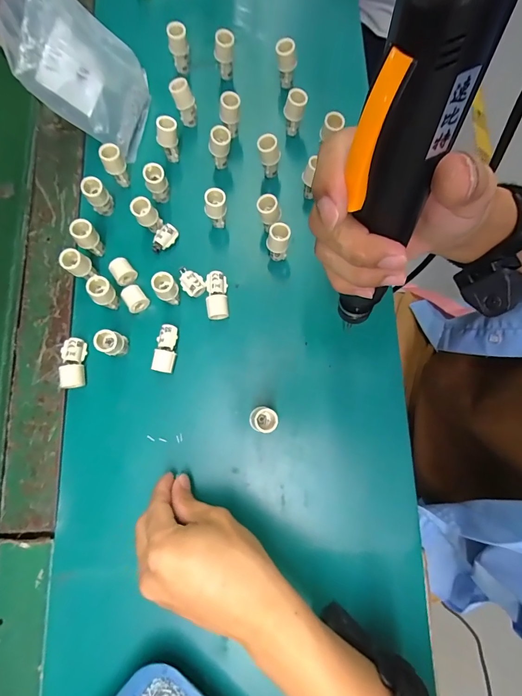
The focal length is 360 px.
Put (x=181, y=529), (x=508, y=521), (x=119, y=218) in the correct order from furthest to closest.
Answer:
(x=119, y=218) → (x=508, y=521) → (x=181, y=529)

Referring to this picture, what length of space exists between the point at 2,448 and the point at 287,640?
288 mm

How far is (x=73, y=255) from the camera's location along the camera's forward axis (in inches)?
12.68

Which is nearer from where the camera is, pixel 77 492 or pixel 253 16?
pixel 77 492

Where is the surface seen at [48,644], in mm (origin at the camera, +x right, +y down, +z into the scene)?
(-169, 236, 290)

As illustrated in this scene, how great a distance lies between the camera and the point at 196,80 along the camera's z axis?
410 millimetres

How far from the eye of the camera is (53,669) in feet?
0.942

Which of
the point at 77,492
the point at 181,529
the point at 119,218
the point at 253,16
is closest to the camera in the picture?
the point at 181,529

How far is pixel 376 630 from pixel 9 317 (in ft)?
1.406

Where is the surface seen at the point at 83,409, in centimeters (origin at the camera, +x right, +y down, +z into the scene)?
(-16.1, 5.6, 32.9)

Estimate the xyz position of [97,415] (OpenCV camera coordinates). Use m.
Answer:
(-0.148, 0.061, 0.330)

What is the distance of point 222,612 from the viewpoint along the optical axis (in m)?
0.219

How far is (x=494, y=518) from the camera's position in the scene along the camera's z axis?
0.963ft

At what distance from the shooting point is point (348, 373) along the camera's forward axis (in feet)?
1.095

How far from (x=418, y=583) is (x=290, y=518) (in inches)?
4.50

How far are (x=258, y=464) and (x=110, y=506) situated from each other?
0.131 m

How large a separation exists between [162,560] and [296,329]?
8.35 inches

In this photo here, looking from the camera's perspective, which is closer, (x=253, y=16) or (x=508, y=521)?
(x=508, y=521)

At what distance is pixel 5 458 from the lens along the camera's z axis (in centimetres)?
32.6

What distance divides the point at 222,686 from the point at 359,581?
0.138 meters

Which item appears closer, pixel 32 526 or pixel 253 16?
pixel 32 526

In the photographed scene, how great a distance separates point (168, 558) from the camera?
0.225m

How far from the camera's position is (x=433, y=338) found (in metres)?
0.519
